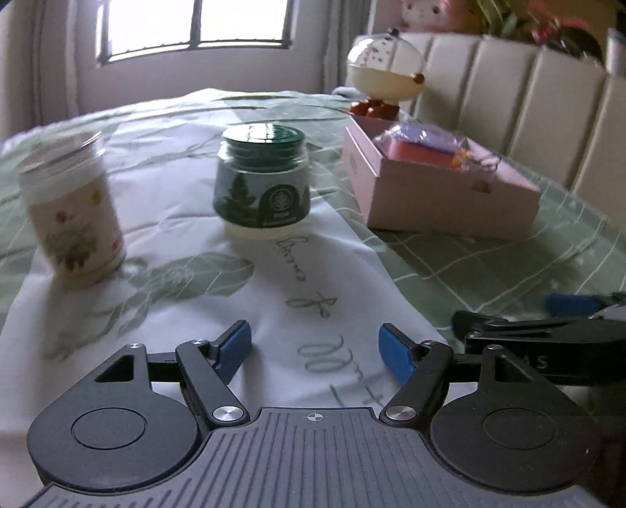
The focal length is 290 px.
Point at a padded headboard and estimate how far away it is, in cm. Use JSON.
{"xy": [527, 102], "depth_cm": 44.3}
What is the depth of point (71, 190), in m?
0.131
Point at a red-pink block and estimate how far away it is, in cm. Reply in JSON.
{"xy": [414, 150], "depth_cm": 23.8}
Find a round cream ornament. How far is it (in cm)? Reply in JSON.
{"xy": [385, 70], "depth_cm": 59.3}
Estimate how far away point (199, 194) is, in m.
0.272
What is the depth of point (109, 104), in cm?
140.3
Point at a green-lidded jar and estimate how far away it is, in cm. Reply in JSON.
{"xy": [264, 180], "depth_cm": 19.2}
